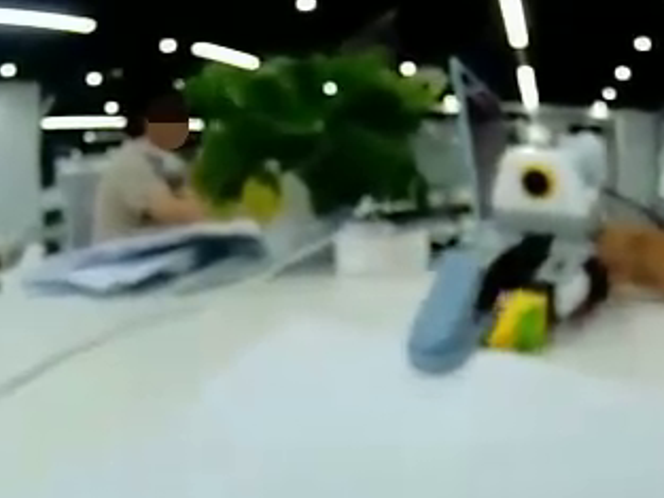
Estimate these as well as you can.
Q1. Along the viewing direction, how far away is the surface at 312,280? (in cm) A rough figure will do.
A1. 47

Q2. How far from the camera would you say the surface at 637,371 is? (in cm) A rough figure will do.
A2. 20

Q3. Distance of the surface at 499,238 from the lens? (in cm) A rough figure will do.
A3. 33

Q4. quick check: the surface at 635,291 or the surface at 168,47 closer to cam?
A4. surface at 635,291

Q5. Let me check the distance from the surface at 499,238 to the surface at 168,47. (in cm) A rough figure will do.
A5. 537

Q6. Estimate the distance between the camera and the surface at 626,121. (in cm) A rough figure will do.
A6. 506

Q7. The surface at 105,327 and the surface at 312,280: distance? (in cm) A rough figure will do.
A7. 22

